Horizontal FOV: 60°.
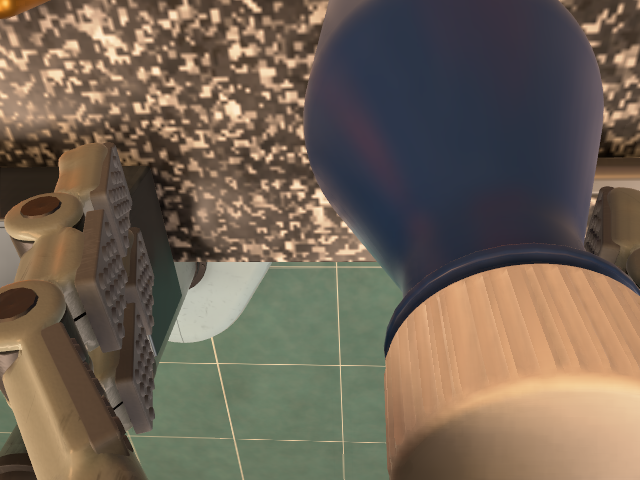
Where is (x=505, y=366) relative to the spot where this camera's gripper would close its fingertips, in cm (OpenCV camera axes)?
(0.7, 1.7, -9.8)

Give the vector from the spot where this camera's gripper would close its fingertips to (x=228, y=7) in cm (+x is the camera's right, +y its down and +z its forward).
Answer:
(-4.9, -9.5, 9.4)

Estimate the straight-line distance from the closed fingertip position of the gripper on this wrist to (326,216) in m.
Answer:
0.153

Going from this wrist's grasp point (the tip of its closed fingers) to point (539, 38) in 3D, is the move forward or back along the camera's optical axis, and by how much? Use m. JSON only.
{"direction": "back", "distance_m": 0.050}

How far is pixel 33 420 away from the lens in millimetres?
76

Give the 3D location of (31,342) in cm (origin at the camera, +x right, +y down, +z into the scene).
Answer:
(-4.3, 1.5, 8.3)

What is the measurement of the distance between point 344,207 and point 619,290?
0.190ft

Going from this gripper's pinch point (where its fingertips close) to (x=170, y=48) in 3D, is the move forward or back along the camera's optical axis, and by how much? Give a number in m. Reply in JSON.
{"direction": "forward", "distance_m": 0.106}

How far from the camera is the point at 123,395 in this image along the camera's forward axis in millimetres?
112

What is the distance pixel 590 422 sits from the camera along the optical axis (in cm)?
4.7

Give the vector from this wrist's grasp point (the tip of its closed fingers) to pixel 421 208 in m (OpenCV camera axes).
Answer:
(0.005, 0.002, -0.066)

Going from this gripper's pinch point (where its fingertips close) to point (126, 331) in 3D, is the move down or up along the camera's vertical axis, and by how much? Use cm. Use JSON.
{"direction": "down", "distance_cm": 2.6}

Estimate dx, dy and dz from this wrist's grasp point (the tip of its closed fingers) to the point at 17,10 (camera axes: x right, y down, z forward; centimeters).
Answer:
(-11.6, -7.4, 4.8)

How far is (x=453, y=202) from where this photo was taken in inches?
2.99

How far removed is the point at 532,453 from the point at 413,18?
78mm

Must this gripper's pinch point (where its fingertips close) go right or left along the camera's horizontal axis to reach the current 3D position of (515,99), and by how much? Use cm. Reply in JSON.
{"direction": "right", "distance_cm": 2.1}

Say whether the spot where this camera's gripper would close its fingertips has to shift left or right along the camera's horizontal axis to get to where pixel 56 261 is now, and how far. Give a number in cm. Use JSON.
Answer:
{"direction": "left", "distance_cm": 5.7}

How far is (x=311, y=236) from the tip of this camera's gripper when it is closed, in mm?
162

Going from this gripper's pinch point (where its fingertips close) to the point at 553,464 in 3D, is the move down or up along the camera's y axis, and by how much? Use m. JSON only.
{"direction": "down", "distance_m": 0.027}

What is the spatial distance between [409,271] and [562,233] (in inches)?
0.79
